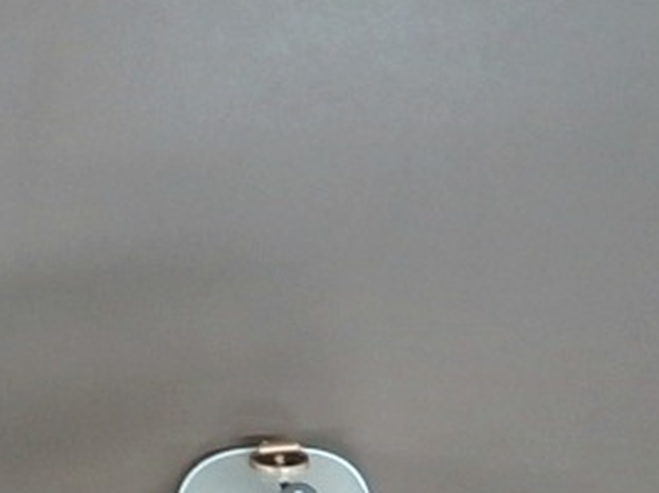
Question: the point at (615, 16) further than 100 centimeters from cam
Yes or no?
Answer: No

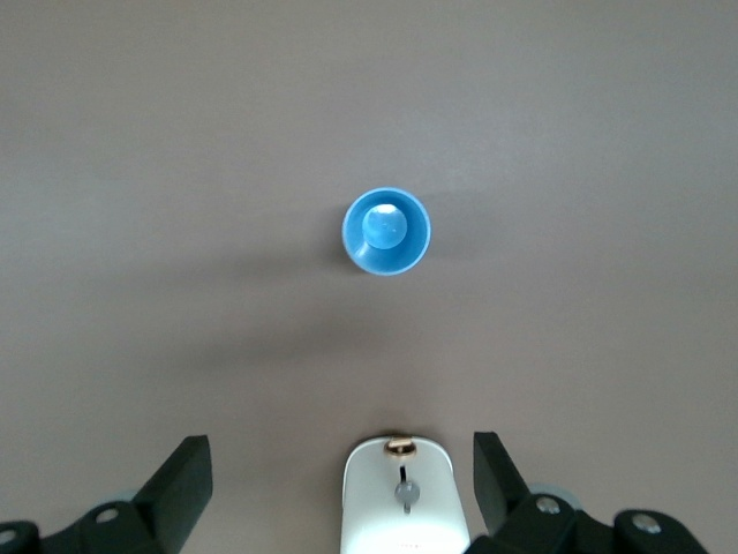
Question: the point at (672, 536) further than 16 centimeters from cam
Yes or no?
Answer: No

